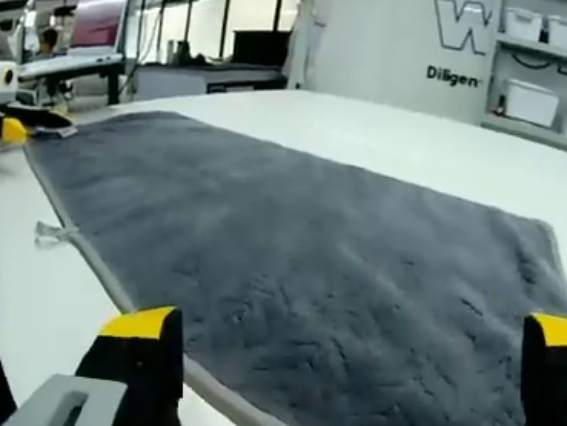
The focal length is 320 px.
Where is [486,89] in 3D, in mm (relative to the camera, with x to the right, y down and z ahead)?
(1260, -758, 1646)

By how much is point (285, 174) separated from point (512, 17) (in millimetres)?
2206

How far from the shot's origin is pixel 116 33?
585mm

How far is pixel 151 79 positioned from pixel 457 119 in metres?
2.779

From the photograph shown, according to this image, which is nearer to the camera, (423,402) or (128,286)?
(423,402)

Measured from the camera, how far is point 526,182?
0.422m

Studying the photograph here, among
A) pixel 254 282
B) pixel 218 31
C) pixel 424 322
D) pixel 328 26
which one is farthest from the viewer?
pixel 218 31

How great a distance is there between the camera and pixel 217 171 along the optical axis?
361 mm

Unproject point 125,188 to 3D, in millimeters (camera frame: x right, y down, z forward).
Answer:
(-168, -20, 315)

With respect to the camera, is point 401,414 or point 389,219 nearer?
point 401,414

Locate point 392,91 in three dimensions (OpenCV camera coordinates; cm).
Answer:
(93.8, -105.8, 258.4)

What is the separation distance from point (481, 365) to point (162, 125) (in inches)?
21.91

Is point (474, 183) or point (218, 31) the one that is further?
point (218, 31)

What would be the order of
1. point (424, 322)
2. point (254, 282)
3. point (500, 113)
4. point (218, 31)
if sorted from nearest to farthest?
point (424, 322)
point (254, 282)
point (500, 113)
point (218, 31)

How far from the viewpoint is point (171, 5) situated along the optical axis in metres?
4.890

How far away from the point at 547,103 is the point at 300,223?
2.293 m

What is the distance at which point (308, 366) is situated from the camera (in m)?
0.147

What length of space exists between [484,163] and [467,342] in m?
0.467

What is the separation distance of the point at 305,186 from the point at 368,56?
269.6 centimetres

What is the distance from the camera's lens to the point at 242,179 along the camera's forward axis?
1.129 feet

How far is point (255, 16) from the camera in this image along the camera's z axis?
3.854 metres

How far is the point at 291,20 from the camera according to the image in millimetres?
3551

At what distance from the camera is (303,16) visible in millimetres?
2471
